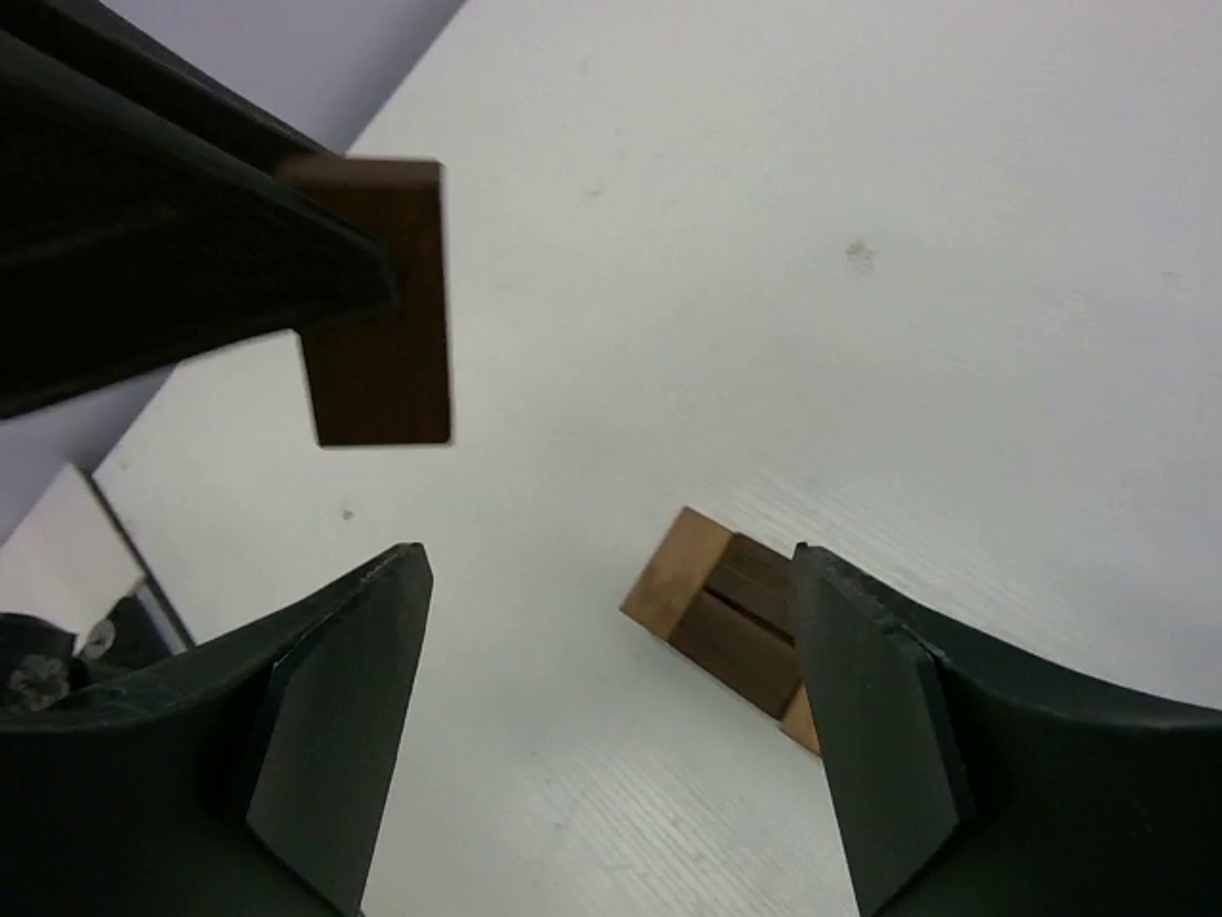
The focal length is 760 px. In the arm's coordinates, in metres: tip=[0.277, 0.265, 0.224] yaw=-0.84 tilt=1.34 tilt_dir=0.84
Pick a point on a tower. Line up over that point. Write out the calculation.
Tower: at (734, 619)
Spot straight below the gripper: (821, 706)
Error right in the picture: about -0.028 m
Error up in the picture: about 0.035 m
Picture right, in the arm's axes = (cos(yaw), sin(yaw)) = (cos(-0.84), sin(-0.84)) = (0.667, -0.745)
Picture up, in the arm's axes = (-sin(yaw), cos(yaw)) = (0.745, 0.667)
Move = error right * picture right + error up * picture up = -0.028 * (0.667, -0.745) + 0.035 * (0.745, 0.667) = (0.007, 0.044) m
Goal = tip + move = (0.277, 0.265) + (0.007, 0.044) = (0.284, 0.309) m
Length of the move = sqrt(0.007^2 + 0.044^2) = 0.045 m
Lined up already (within 0.02 m)? 0.045 >= 0.02, so no
